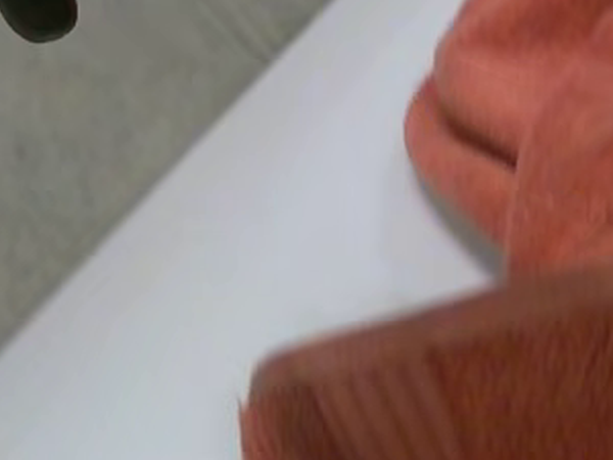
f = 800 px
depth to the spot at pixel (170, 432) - 0.393 metres
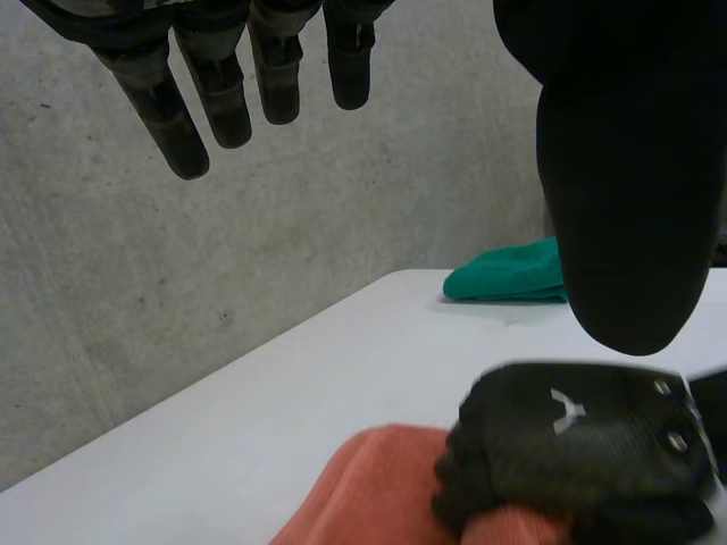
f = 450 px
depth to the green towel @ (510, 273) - 0.668 metres
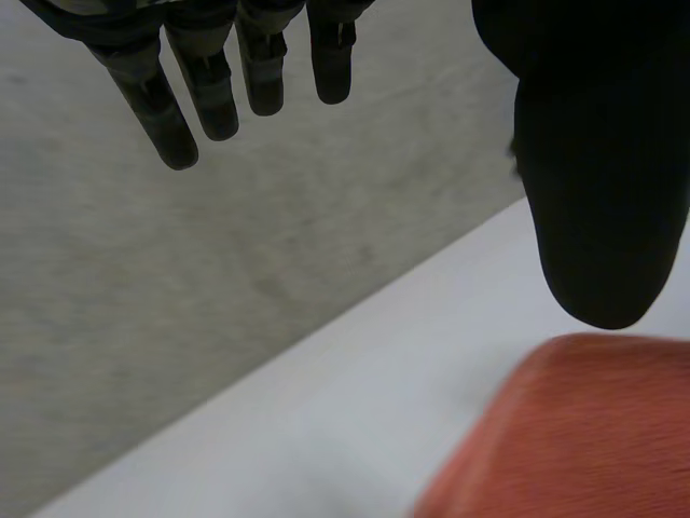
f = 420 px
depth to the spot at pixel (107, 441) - 0.566 metres
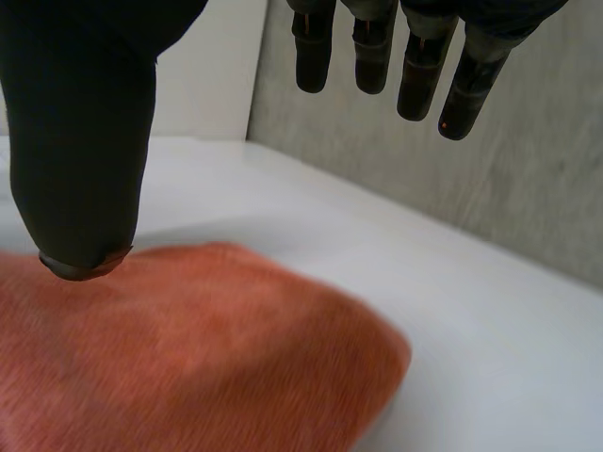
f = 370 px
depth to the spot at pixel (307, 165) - 0.848 metres
